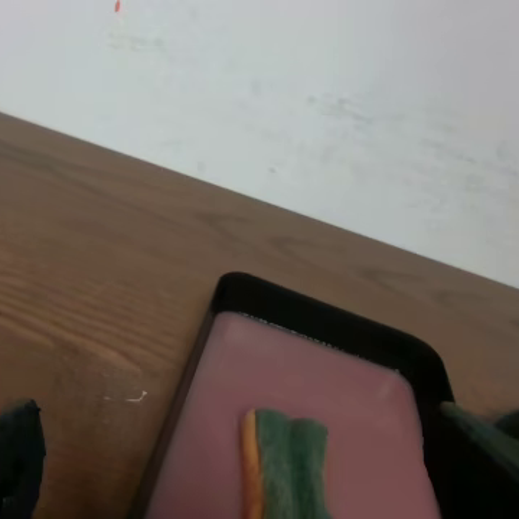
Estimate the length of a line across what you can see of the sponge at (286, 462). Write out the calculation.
Real size ≈ 4.8 cm
Opposite edges: (243, 464), (325, 462)
Apparent size = √((325 − 243)² + (464 − 462)²) = 82 px
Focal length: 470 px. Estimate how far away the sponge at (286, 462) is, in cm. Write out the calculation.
Depth = focal length × real size / apparent size = 470 × 4.8 / 82 = 27.5 cm
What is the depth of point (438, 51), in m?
0.509
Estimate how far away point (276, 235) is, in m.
0.551
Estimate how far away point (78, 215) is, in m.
0.454
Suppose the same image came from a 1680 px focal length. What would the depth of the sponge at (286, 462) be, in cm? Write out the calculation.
Depth = focal length × real size / apparent size = 1680 × 4.8 / 82 = 98.3 cm
